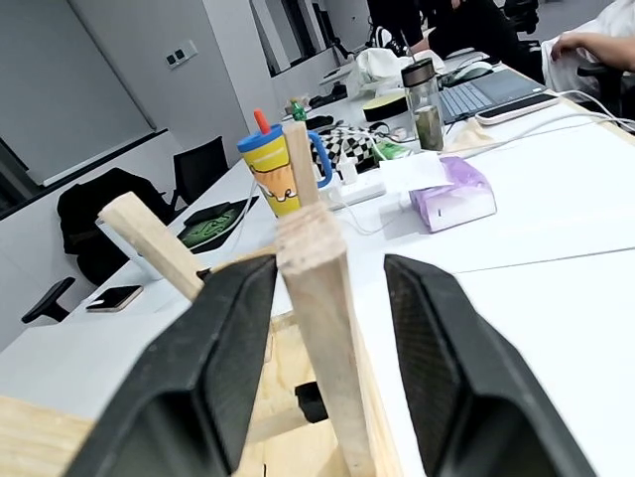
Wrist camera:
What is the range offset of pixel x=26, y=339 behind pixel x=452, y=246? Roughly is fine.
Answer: 301 mm
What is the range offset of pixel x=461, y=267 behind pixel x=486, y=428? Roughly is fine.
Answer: 324 mm
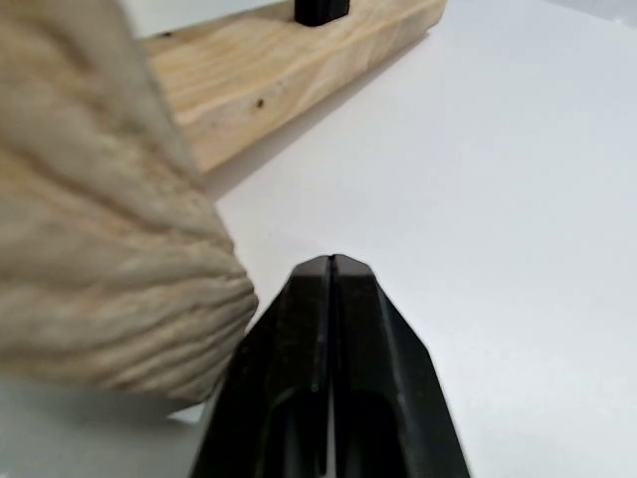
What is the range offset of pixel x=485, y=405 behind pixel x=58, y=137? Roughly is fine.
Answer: 44 mm
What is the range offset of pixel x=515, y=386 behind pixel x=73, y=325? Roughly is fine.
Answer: 40 mm
